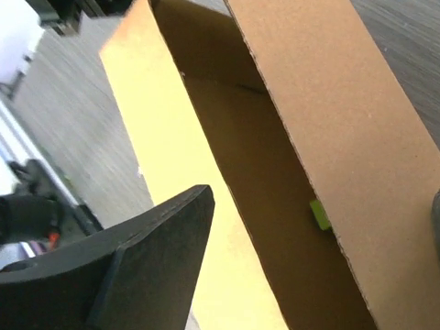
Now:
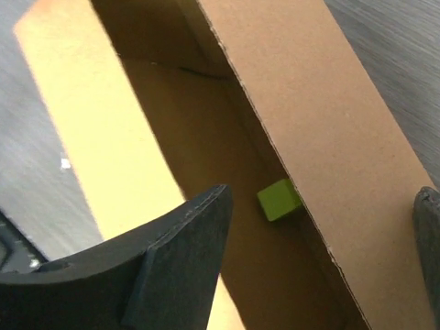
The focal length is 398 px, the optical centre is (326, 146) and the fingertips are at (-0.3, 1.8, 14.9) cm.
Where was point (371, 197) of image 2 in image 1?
[388, 195]
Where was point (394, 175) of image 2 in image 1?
[415, 175]
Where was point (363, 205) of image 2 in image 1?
[379, 203]
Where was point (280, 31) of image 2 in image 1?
[310, 40]
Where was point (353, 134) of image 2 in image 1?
[374, 134]
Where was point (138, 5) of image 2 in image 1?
[202, 29]
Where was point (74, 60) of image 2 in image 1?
[145, 77]
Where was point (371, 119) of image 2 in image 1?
[395, 120]
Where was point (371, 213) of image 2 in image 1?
[387, 211]
